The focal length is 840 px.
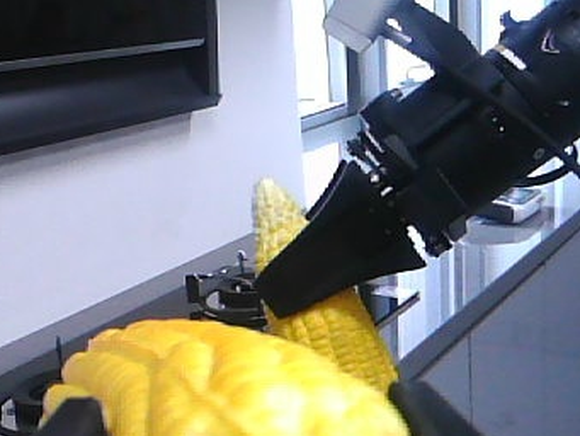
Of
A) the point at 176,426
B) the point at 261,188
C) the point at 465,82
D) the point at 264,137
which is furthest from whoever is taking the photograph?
the point at 264,137

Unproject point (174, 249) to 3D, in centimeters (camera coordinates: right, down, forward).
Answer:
(-21.2, 5.9, 151.6)

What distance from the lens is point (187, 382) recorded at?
0.098 metres

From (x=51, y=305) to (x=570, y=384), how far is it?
3.433ft

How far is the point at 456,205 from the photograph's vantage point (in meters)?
0.377

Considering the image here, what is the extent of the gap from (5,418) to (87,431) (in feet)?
3.017

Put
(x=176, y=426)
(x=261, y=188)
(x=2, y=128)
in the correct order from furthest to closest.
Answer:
(x=2, y=128)
(x=261, y=188)
(x=176, y=426)

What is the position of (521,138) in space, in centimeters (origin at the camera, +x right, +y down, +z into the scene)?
(10.0, -3.4, 37.4)

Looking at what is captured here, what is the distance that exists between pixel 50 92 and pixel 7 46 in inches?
3.82

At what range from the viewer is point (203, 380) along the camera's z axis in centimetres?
9.8

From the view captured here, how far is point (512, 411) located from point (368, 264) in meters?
1.126

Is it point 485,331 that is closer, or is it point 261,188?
point 261,188

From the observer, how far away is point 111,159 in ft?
4.513

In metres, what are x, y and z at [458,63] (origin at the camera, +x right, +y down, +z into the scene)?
(0.076, -0.069, 0.386)

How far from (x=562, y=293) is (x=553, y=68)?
129.2 cm

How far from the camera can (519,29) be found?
39.5 centimetres

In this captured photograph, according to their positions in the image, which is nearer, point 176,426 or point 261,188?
point 176,426

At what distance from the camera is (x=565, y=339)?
1651 millimetres

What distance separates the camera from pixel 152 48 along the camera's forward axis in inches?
51.95

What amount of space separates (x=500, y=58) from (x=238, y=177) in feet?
4.133

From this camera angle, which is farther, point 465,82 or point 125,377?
point 465,82

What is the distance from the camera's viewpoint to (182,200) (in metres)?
1.517

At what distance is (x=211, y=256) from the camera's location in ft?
5.115
